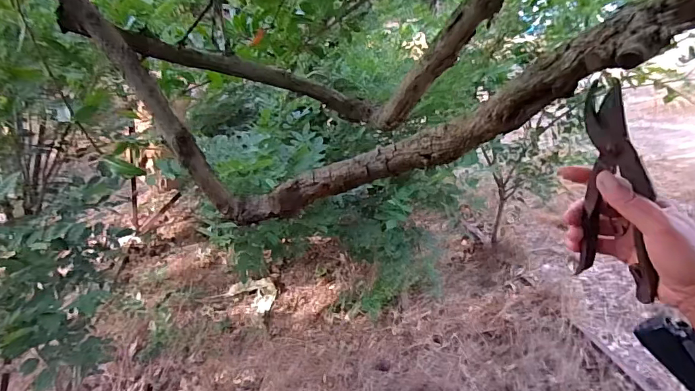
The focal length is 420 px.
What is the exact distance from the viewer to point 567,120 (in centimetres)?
201.7

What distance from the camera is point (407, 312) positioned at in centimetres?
234.6

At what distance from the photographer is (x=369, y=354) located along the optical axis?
212.5 cm

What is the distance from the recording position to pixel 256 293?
271.8cm

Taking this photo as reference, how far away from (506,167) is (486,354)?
3.187 feet

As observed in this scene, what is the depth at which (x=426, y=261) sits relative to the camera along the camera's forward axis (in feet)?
7.915

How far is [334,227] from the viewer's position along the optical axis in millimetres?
2065

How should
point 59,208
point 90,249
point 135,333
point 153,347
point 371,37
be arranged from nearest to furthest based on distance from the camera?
point 371,37, point 59,208, point 90,249, point 153,347, point 135,333

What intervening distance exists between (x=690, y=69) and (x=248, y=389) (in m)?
2.312

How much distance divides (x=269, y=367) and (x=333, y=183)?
211.6 centimetres

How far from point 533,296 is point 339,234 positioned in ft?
3.669

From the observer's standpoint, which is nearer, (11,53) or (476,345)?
(11,53)

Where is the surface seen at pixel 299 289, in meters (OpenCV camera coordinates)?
(-0.308, 0.604, 2.737)

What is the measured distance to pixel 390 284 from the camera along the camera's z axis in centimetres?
236.4

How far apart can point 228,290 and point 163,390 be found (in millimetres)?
779

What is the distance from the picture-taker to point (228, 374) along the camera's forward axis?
2166 millimetres

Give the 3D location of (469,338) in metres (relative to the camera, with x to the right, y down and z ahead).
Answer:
(0.610, 0.712, 2.120)

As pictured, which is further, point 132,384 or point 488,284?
point 488,284

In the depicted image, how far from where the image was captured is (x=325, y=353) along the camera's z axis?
218.4 centimetres

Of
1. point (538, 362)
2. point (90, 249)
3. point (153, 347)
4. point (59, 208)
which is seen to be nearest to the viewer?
point (59, 208)

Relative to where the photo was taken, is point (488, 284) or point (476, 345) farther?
point (488, 284)

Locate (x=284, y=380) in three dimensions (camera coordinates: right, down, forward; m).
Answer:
(-0.302, 0.895, 2.055)

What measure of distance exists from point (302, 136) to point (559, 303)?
1.538m
